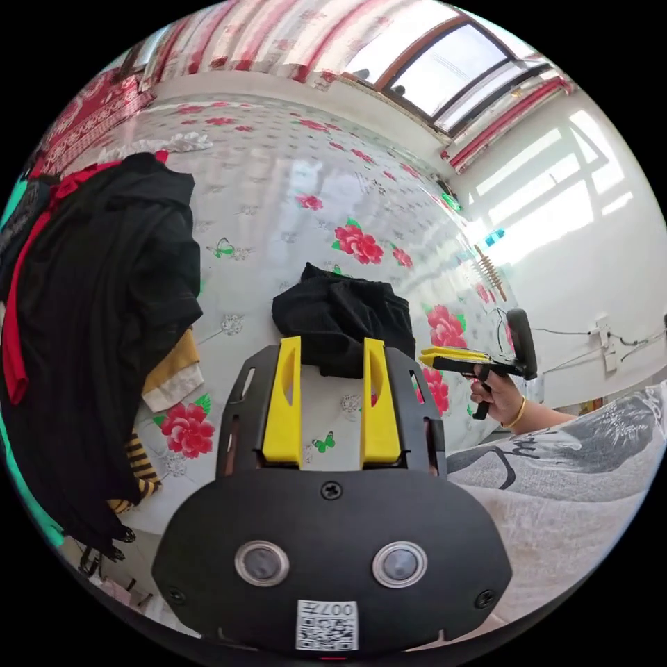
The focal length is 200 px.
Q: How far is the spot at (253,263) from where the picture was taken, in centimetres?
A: 36.1 centimetres
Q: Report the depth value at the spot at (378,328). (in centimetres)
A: 43.2 centimetres
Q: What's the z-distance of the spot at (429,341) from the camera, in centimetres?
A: 52.8 centimetres
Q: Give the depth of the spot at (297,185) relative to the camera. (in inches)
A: 19.9 inches
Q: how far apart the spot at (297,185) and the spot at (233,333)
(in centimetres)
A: 52.3 centimetres
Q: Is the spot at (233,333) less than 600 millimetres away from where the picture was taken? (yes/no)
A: yes
